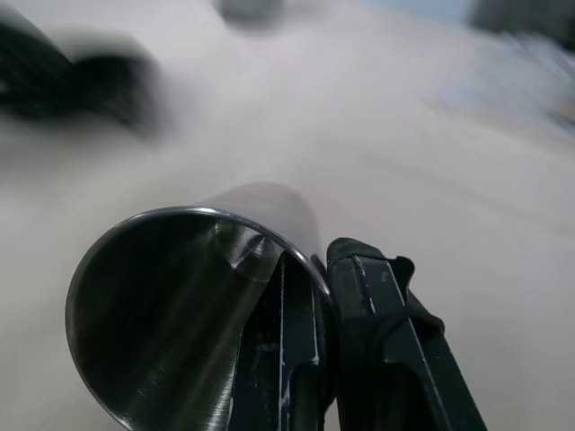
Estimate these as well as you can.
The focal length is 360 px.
- Which is closer to where the photo was taken from, the surface at (76, 277) or the surface at (191, 306)?
Options: the surface at (191, 306) | the surface at (76, 277)
- the surface at (76, 277)
- How far away does the surface at (126, 368) sit from the point where this was shot?
Options: 8.4 centimeters | 4.0 centimeters
- 8.4 centimeters
- How much distance separates the camera from the surface at (338, 345)?
Options: 2.5 centimeters | 4.0 centimeters | 6.3 centimeters | 9.8 centimeters
- 6.3 centimeters
